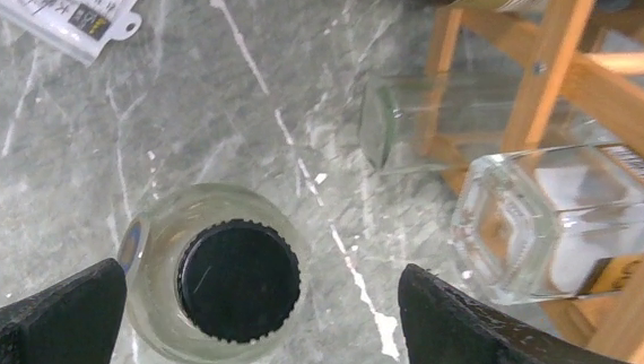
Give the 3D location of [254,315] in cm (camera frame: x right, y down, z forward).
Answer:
(-1.5, 3.0, 10.6)

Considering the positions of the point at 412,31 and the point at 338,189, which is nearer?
the point at 338,189

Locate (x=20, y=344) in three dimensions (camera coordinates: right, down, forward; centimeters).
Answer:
(-5.6, 3.0, 8.3)

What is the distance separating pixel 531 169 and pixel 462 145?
0.083m

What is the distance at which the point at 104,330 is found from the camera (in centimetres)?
12.6

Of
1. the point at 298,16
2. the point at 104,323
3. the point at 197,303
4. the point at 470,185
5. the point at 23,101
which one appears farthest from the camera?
the point at 298,16

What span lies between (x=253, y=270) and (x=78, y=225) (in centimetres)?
27.2

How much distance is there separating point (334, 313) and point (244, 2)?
25.3 centimetres

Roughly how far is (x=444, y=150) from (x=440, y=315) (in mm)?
227

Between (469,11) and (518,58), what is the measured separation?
5.5 cm

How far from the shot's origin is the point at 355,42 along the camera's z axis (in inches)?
16.18

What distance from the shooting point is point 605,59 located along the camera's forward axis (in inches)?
10.15

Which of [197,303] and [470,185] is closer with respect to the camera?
[197,303]

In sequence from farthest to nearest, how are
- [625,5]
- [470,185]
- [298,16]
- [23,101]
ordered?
[298,16] → [23,101] → [625,5] → [470,185]

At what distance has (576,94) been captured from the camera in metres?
0.250

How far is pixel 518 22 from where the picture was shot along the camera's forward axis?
0.287 meters

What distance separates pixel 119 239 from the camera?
13.21 inches

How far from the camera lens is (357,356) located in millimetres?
364

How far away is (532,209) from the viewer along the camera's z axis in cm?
23.2

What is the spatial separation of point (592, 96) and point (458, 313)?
18.2cm

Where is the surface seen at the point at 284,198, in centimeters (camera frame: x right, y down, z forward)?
(-3.0, 1.3, 37.2)

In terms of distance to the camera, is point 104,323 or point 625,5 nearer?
point 104,323

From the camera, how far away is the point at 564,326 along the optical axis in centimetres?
25.7
